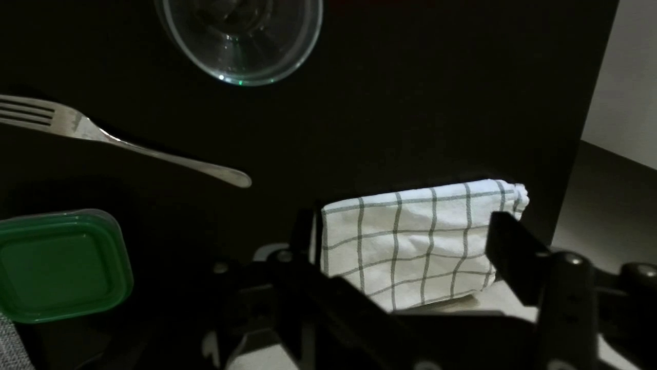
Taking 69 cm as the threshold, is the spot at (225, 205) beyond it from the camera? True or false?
false
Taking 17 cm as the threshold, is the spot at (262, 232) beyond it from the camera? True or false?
true
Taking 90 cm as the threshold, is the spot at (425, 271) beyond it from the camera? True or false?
false
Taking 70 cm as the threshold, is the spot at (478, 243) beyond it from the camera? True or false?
false
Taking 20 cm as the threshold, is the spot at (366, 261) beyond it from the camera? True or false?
true
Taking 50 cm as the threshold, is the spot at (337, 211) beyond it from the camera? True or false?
false
